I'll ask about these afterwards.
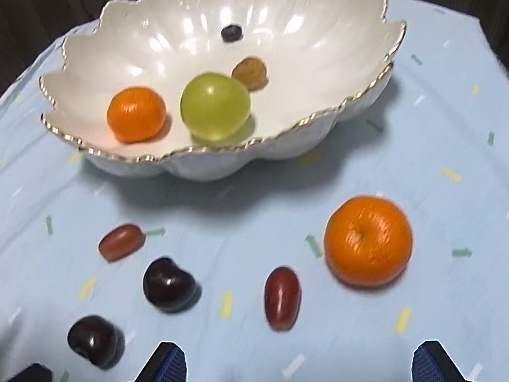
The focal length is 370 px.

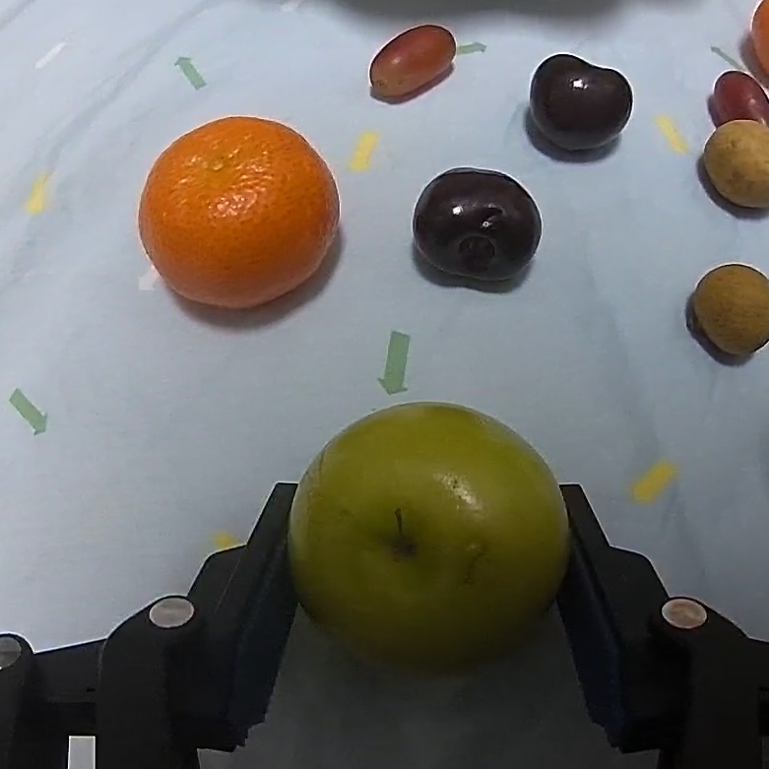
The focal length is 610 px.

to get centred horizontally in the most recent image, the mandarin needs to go right.
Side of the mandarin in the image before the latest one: right.
